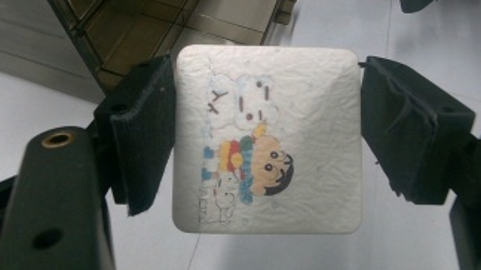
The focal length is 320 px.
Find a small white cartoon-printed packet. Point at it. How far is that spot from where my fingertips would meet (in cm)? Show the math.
Where the fingertips would meet: at (260, 96), depth ≈ 10.8 cm
Small white cartoon-printed packet: at (269, 163), depth ≈ 8.8 cm
Forward = object depth - fingertip depth = 8.8 - 10.8 = -2.0 cm
Right of the fingertips ≈ 0.2 cm
Down from the fingertips ≈ 1.9 cm
Total distance = sqrt(forward^2 + right^2 + down^2) = sqrt((-2.0)^2 + 0.2^2 + 1.9^2) = 2.8 cm
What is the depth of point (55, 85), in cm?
20.8
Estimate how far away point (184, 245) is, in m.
0.174
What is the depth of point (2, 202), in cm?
6.3
